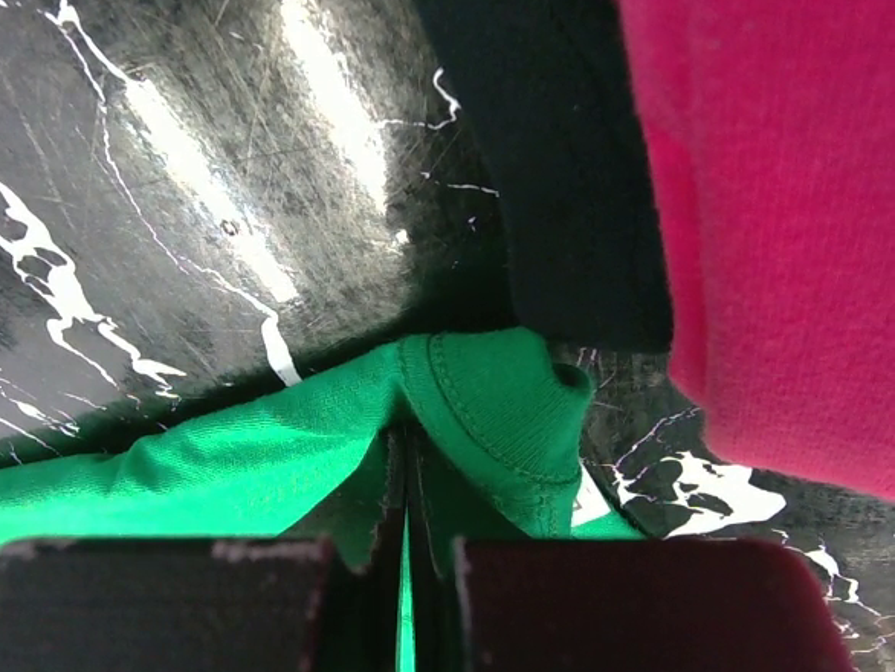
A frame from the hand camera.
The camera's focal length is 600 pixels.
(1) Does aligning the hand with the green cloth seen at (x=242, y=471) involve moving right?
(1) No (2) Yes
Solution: (1) No
